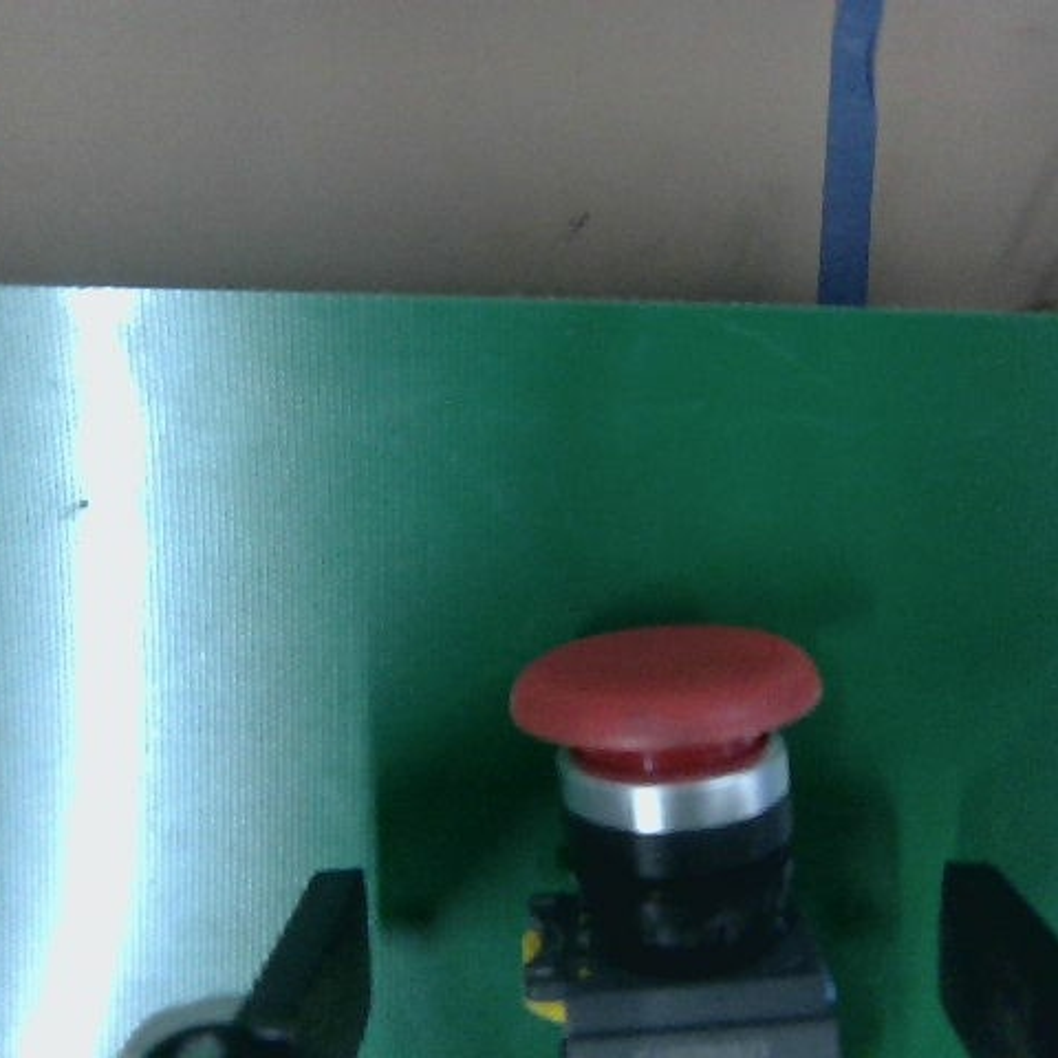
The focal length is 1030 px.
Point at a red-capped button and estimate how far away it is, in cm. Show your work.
Location: (653, 693)
Edge pixels: (511, 697), (820, 686)
Size in pixels = √((820 − 511)² + (697 − 686)²) = 309 px
Real size ≈ 4.1 cm
Distance from the camera = focal length × real size ÷ size in pixels = 1030 × 4.1 ÷ 309 = 13.7 cm
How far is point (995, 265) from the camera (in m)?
0.214
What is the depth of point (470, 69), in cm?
21.2
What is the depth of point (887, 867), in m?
0.155
